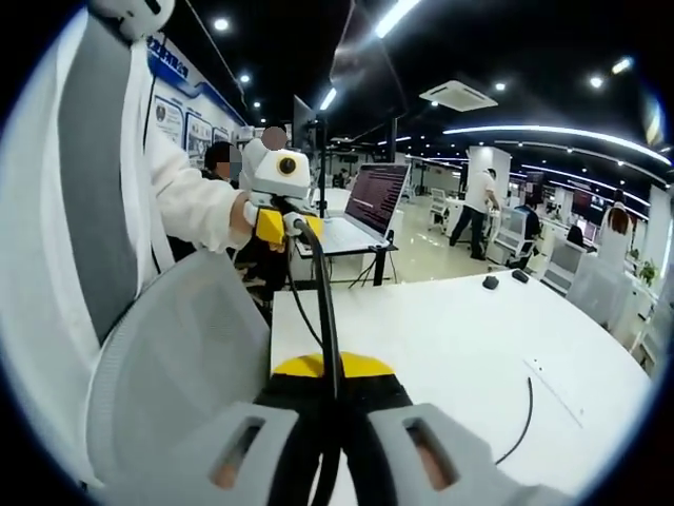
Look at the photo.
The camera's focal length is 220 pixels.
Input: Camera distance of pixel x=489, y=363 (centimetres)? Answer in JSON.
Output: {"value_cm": 37.8}
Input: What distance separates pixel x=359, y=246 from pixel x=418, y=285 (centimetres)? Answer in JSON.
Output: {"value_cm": 27.4}
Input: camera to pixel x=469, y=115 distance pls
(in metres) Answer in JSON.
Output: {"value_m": 3.262}
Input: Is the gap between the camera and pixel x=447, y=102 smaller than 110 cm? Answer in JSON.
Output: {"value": false}
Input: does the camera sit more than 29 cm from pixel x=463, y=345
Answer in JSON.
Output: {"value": true}
